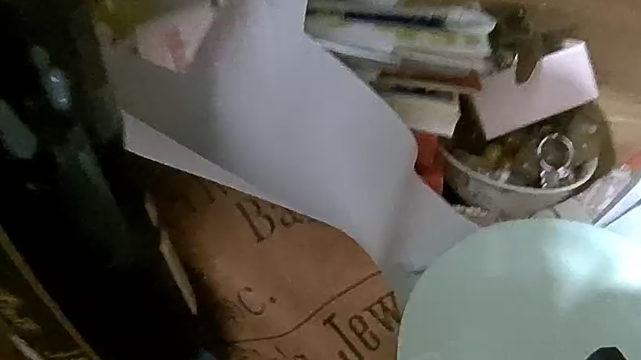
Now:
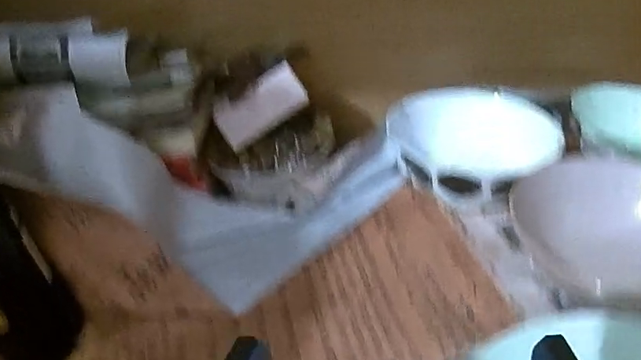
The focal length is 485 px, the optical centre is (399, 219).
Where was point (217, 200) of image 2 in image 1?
[458, 209]
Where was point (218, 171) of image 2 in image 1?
[455, 166]
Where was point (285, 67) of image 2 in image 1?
[579, 45]
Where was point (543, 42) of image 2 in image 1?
out of view
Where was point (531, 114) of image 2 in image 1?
out of view
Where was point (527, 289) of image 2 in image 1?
out of view
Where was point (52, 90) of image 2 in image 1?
out of view
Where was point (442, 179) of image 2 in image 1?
out of view
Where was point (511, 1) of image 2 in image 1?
out of view
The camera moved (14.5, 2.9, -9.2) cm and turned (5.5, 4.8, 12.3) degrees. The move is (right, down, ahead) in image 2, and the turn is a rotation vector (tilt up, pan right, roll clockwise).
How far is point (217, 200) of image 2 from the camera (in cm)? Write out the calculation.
Same point in image 1: (458, 209)
Lens distortion: too large to triangulate
Depth by eye ≈ 34.7 cm
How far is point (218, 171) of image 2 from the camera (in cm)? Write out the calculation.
Same point in image 1: (455, 166)
Lens distortion: too large to triangulate
Depth by eye ≈ 35.4 cm
